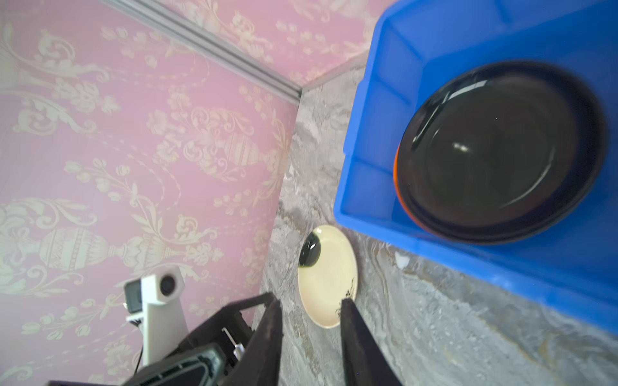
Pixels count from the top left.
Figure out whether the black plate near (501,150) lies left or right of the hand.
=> right
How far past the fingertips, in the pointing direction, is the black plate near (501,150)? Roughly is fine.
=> 13 cm
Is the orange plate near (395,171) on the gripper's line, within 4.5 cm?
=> no
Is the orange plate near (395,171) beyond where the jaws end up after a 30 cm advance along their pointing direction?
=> no
